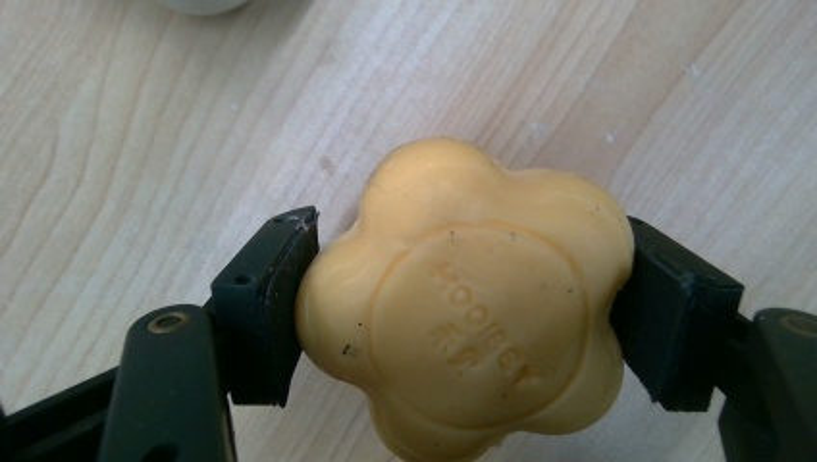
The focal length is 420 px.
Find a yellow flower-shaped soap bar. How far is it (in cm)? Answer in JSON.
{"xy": [455, 299], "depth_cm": 6.5}
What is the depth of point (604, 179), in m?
0.115
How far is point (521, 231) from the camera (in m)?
0.065
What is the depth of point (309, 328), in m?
0.072
